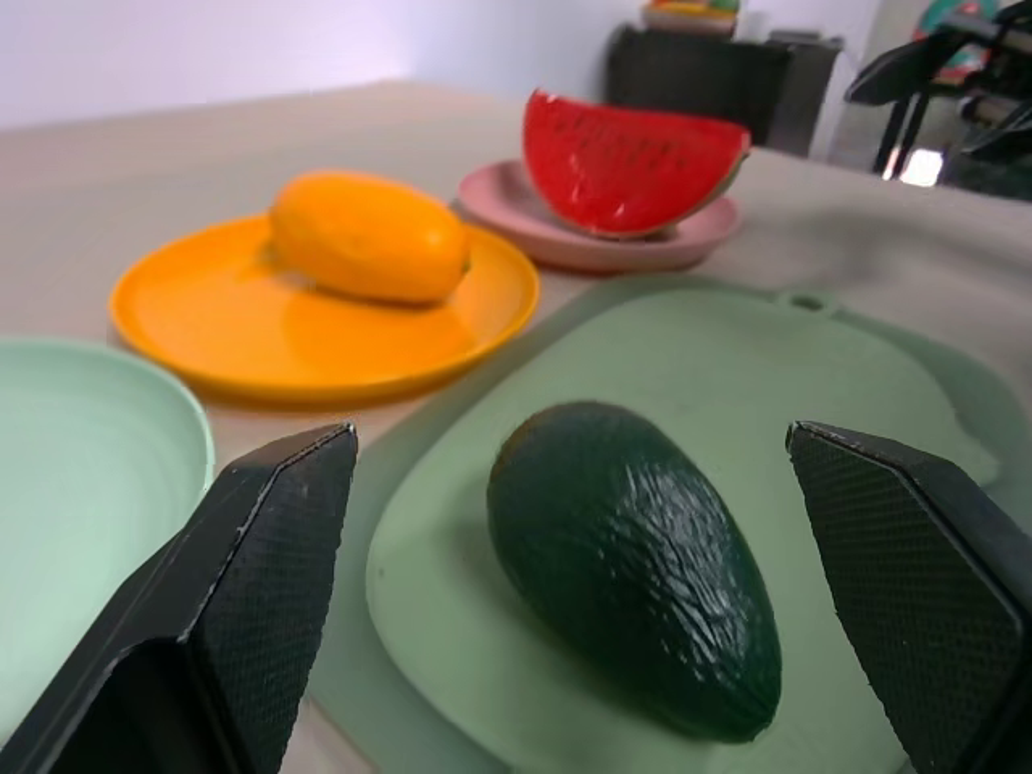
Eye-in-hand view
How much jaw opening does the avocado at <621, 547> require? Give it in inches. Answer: 1.9 inches
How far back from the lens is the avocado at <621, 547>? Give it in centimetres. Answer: 13.7 centimetres
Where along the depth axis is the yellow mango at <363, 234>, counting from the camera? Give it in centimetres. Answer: 30.5 centimetres
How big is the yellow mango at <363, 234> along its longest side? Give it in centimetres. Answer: 10.1 centimetres
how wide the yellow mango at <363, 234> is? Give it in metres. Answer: 0.060 metres
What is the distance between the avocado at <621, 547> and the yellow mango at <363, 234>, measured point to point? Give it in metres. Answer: 0.222 metres
